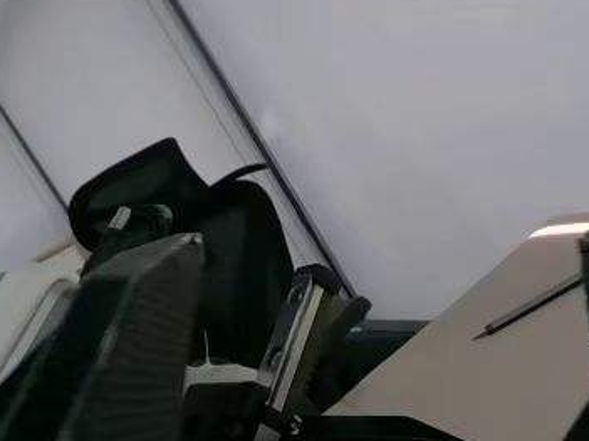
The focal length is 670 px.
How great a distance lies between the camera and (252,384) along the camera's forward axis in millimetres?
172

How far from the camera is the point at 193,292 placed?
0.098 m

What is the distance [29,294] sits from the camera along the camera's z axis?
141 millimetres

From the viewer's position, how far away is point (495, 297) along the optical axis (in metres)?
0.789

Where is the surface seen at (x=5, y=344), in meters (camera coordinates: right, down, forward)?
(-0.057, 0.024, 0.134)

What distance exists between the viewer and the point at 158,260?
8.6 centimetres

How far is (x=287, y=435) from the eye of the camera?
17.0 cm

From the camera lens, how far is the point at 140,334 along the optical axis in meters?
0.076

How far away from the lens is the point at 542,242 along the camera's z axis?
2.747 feet

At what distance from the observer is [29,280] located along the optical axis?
14.3cm
